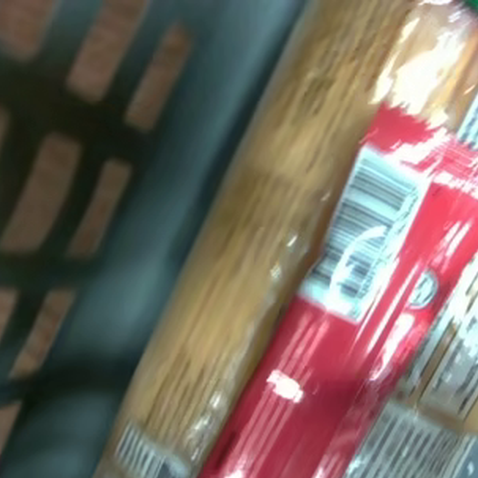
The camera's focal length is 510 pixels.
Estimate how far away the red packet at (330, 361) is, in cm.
10.8
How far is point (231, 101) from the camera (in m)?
0.133
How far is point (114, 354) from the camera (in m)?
0.149
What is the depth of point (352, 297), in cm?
10.4
